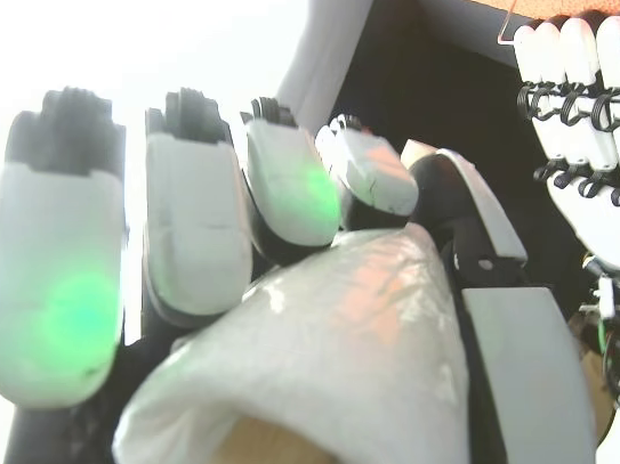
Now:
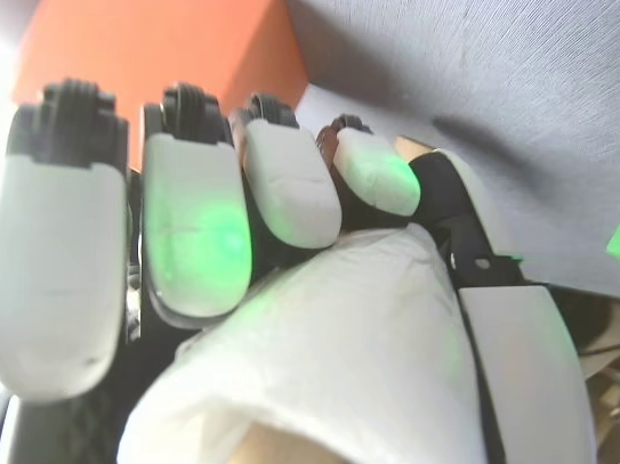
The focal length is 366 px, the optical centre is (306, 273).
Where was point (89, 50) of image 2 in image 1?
out of view
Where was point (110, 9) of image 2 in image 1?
out of view
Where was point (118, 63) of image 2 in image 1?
out of view
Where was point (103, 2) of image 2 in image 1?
out of view
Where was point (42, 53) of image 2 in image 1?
out of view
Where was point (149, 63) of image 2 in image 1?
out of view
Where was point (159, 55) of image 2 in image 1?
out of view
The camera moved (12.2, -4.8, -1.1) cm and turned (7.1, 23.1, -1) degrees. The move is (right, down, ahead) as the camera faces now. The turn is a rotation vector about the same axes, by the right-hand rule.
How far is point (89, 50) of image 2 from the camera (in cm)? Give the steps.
In image 1: out of view, so can't triangulate
Estimated depth: about 15.1 cm
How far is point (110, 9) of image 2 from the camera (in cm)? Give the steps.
In image 1: out of view, so can't triangulate
Estimated depth: about 14.7 cm
